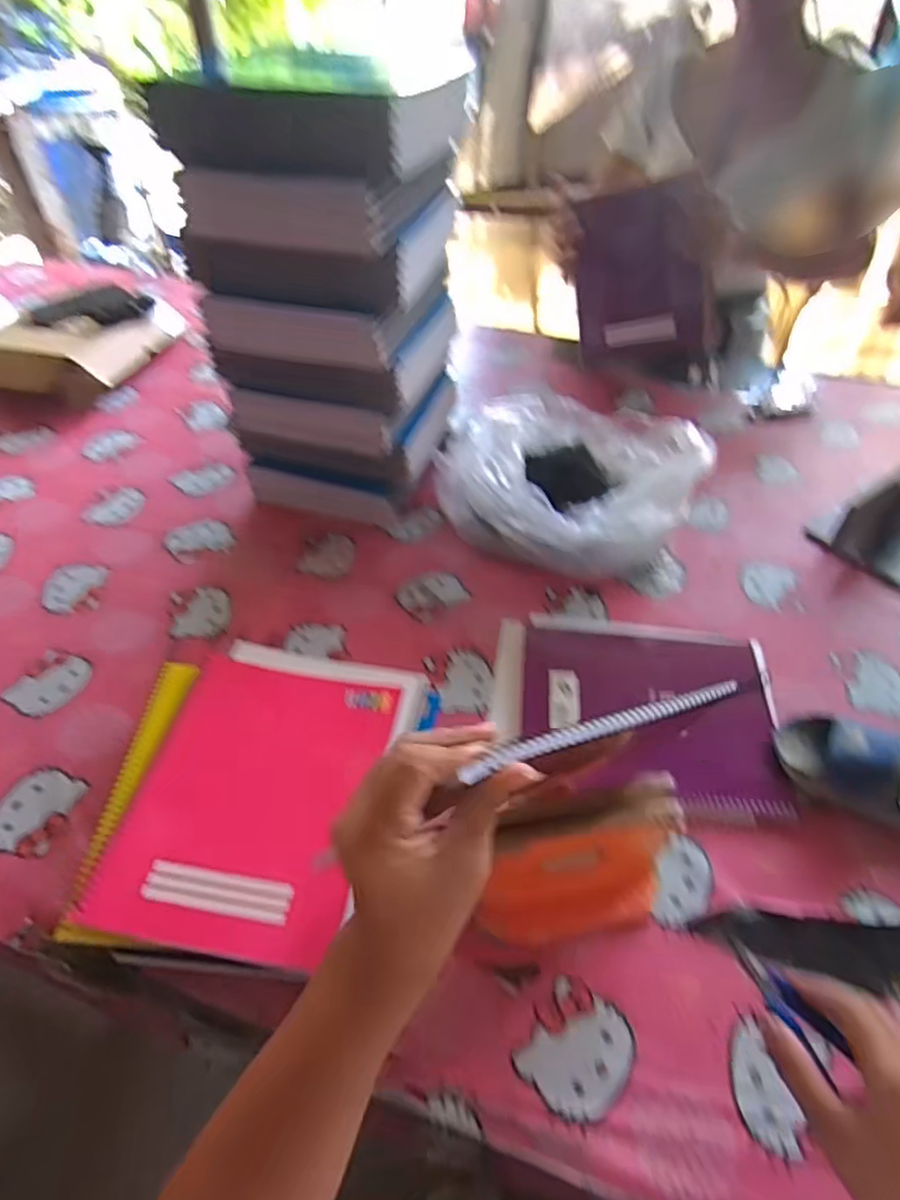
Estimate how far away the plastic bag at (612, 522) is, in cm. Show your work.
Opposite edges: (436, 461), (688, 512)
Actual span: about 32.4 cm
Span in the image = sqrt((688 - 436)^2 + (512 - 461)^2) = 257 px
Focal length: about 630 px
Depth = focal length * actual span / span in the image = 630 * 32.4 / 257 = 79.4 cm
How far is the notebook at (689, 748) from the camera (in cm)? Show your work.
Opposite edges: (491, 694), (772, 737)
Actual span: about 28.9 cm
Span in the image = sqrt((772 - 491)^2 + (737 - 694)^2) = 284 px
Depth = focal length * actual span / span in the image = 630 * 28.9 / 284 = 64.1 cm
